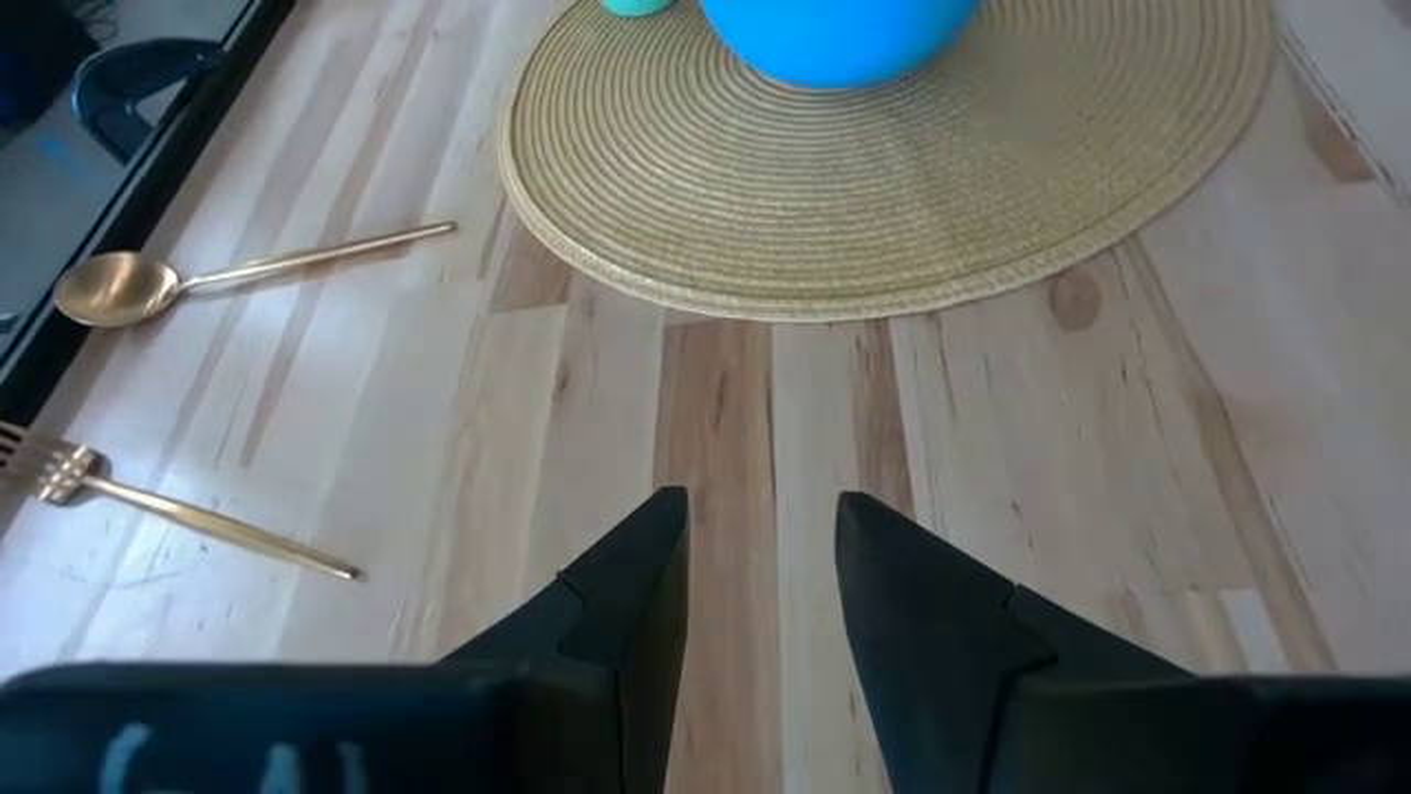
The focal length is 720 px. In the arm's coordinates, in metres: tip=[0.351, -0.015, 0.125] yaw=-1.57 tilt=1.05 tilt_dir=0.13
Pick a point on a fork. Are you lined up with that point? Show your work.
Fork: pixel (47, 464)
Where the gripper would land if lowered straight down: (838, 733)
Offset right in the picture ≈ -0.348 m
Offset up in the picture ≈ 0.131 m
Picture right, in the arm's axes = (cos(yaw), sin(yaw)) = (cos(-1.57), sin(-1.57)) = (0.001, -1.000)
Picture up, in the arm's axes = (-sin(yaw), cos(yaw)) = (1.000, 0.001)
Move = offset right × picture right + offset up × picture up = -0.348 × (0.001, -1.000) + 0.131 × (1.000, 0.001) = (0.131, 0.348) m
Goal = tip + move = (0.351, -0.015) + (0.131, 0.348) = (0.482, 0.333) m
Length of the move = √(0.131² + 0.348²) = 0.372 m
Lined up (within 0.02 m)? 0.372 ≥ 0.02, so no
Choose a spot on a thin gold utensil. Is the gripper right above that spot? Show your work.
Thin gold utensil: pixel (120, 287)
Where the gripper would land if lowered straight down: (838, 733)
Offset right in the picture ≈ -0.344 m
Offset up in the picture ≈ 0.227 m
Picture right, in the arm's axes = (cos(yaw), sin(yaw)) = (cos(-1.57), sin(-1.57)) = (0.001, -1.000)
Picture up, in the arm's axes = (-sin(yaw), cos(yaw)) = (1.000, 0.001)
Move = offset right × picture right + offset up × picture up = -0.344 × (0.001, -1.000) + 0.227 × (1.000, 0.001) = (0.227, 0.344) m
Goal = tip + move = (0.351, -0.015) + (0.227, 0.344) = (0.578, 0.329) m
Length of the move = √(0.227² + 0.344²) = 0.412 m
Lined up (within 0.02 m)? 0.412 ≥ 0.02, so no
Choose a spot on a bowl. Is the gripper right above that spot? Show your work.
Bowl: pixel (821, 43)
Where the gripper would land if lowered straight down: (838, 733)
Offset right in the picture ≈ 0.028 m (measured parallel to the ground, though from here the point appears left of the landing spot)
Offset up in the picture ≈ 0.255 m
Picture right, in the arm's axes = (cos(yaw), sin(yaw)) = (cos(-1.57), sin(-1.57)) = (0.001, -1.000)
Picture up, in the arm's axes = (-sin(yaw), cos(yaw)) = (1.000, 0.001)
Move = offset right × picture right + offset up × picture up = 0.028 × (0.001, -1.000) + 0.255 × (1.000, 0.001) = (0.255, -0.028) m
Goal = tip + move = (0.351, -0.015) + (0.255, -0.028) = (0.606, -0.043) m
Length of the move = √(0.255² + (-0.028)²) = 0.257 m
Lined up (within 0.02 m)? 0.257 ≥ 0.02, so no
